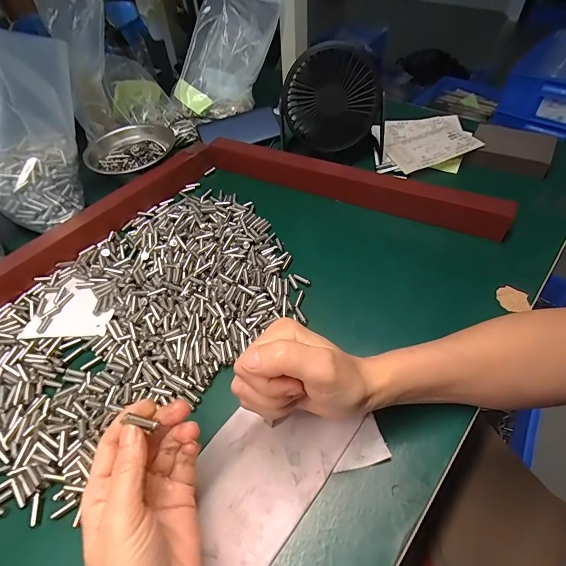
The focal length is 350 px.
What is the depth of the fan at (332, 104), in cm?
47.9
